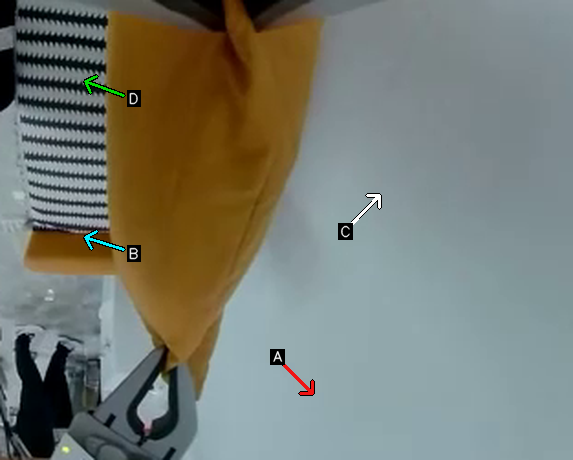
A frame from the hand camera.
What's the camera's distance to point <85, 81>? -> approximately 55.2 cm
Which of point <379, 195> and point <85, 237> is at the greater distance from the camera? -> point <85, 237>
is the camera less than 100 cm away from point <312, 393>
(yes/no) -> yes
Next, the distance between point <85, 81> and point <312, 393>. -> approximately 91.7 cm
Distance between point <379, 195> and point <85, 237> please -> approximately 104.4 cm
